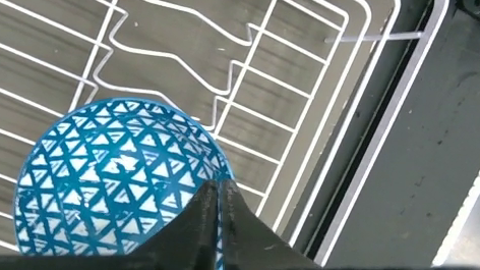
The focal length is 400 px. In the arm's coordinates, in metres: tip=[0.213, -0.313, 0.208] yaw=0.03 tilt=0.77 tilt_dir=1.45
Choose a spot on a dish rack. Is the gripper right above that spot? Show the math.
Dish rack: at (35, 5)
Where the gripper would land: (188, 136)
Gap right in the picture ≈ -0.117 m
Gap up in the picture ≈ 0.106 m
Picture right, in the arm's axes = (cos(yaw), sin(yaw)) = (cos(0.03), sin(0.03)) = (1.000, 0.030)
Picture up, in the arm's axes = (-sin(yaw), cos(yaw)) = (-0.030, 1.000)
Move = gap right × picture right + gap up × picture up = -0.117 × (1.000, 0.030) + 0.106 × (-0.030, 1.000) = (-0.120, 0.102) m
Target = tip + move = (0.213, -0.313) + (-0.120, 0.102) = (0.093, -0.211) m
Distance to move = √((-0.120)² + 0.102²) = 0.157 m
Lined up (within 0.02 m)? 0.157 ≥ 0.02, so no
